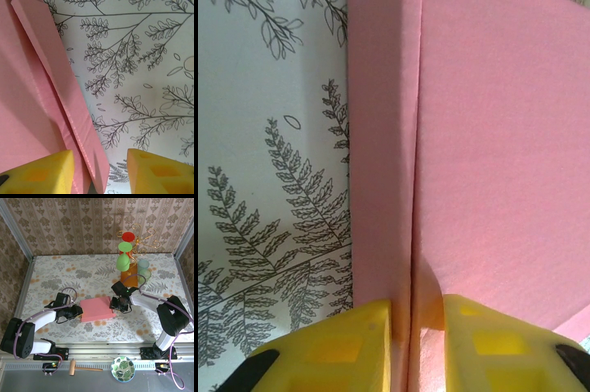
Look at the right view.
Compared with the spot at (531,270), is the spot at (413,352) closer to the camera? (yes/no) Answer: yes
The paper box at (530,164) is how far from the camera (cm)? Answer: As far as I can tell, the paper box at (530,164) is 11.0 cm from the camera.
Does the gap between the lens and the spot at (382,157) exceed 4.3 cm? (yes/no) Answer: yes
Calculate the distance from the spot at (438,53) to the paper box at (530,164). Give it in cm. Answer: In the real scene, the spot at (438,53) and the paper box at (530,164) are separated by 5.5 cm, point to point.
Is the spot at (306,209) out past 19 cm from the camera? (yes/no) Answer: no
